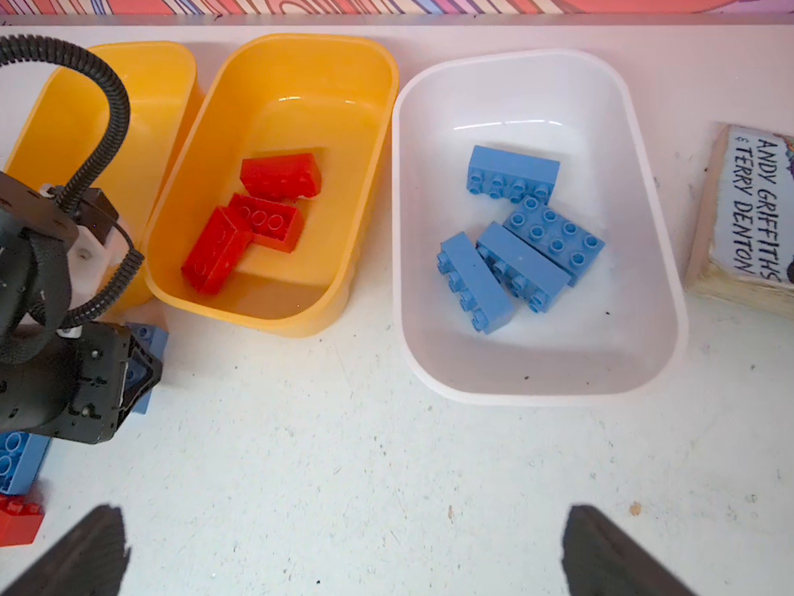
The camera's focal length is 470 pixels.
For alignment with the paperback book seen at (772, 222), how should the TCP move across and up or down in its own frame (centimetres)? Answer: right by 29.2 centimetres / down by 3.1 centimetres
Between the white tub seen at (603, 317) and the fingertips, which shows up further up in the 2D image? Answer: the white tub seen at (603, 317)
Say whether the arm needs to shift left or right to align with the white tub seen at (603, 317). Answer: right
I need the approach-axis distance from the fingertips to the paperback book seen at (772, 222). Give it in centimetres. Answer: about 22.6 centimetres
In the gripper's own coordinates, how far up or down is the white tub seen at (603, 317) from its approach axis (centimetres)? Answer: down by 9.4 centimetres
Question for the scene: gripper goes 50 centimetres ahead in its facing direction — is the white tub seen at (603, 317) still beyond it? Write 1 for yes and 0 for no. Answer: 0
